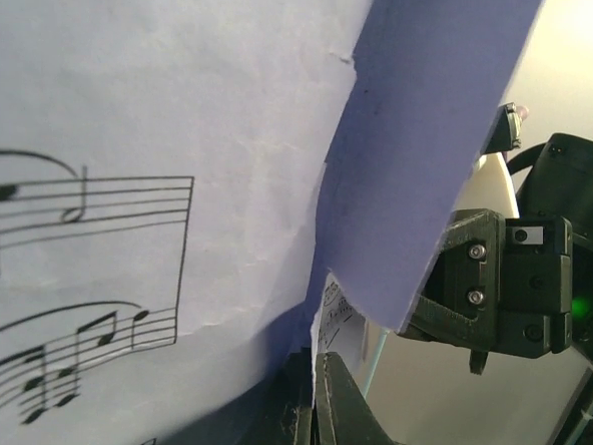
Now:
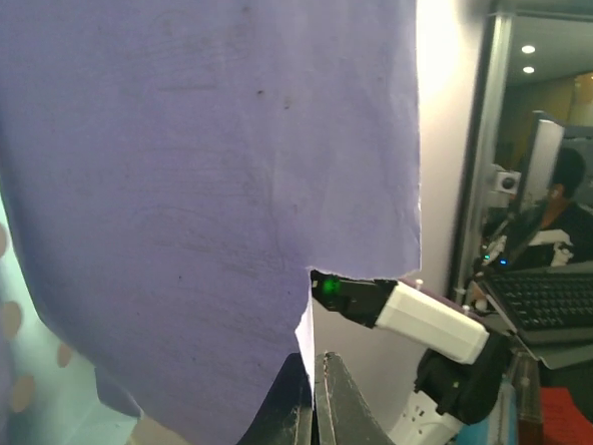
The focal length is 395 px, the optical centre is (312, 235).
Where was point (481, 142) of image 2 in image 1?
out of view
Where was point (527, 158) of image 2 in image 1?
out of view
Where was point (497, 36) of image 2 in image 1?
out of view
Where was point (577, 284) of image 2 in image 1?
out of view
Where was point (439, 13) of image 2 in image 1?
out of view
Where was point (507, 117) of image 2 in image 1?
out of view
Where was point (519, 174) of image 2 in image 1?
out of view
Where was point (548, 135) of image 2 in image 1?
out of view
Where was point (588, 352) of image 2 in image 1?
out of view
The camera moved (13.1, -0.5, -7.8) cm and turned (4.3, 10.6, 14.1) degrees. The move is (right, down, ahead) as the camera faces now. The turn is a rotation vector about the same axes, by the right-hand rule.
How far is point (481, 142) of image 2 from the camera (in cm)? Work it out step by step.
Same point in image 1: out of view, so can't triangulate
Estimated depth ≈ 69.8 cm
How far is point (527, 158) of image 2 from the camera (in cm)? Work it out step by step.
Same point in image 1: out of view, so can't triangulate
Estimated depth ≈ 65.7 cm
